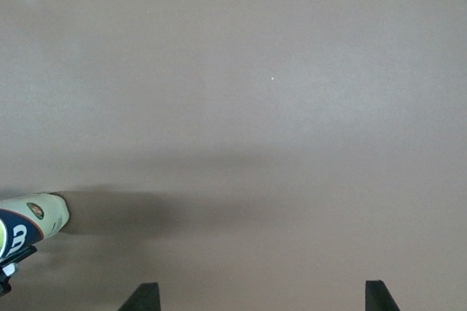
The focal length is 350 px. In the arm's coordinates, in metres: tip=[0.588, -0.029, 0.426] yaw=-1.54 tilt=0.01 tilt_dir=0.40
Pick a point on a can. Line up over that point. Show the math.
Can: pixel (22, 229)
Spot straight below the gripper: (278, 169)
Error right in the picture ≈ -0.329 m
Error up in the picture ≈ -0.054 m
Picture right, in the arm's axes = (cos(yaw), sin(yaw)) = (cos(-1.54), sin(-1.54)) = (0.031, -1.000)
Picture up, in the arm's axes = (-sin(yaw), cos(yaw)) = (1.000, 0.031)
Move = error right * picture right + error up * picture up = -0.329 * (0.031, -1.000) + (-0.054) * (1.000, 0.031) = (-0.064, 0.327) m
Target = tip + move = (0.588, -0.029) + (-0.064, 0.327) = (0.524, 0.298) m
Length of the move = sqrt((-0.064)^2 + 0.327^2) = 0.333 m
Lined up before the move (within 0.02 m)? 0.333 >= 0.02, so no
